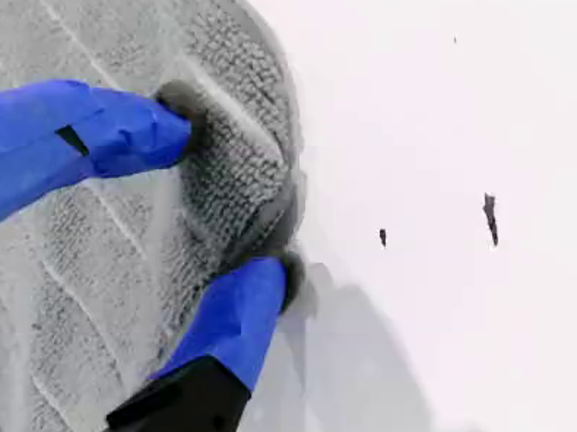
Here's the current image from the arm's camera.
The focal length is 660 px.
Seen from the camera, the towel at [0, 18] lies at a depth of 7 inches.
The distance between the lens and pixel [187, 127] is 6 inches.
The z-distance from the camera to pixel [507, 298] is 5 inches.
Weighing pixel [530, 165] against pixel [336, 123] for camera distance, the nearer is pixel [530, 165].
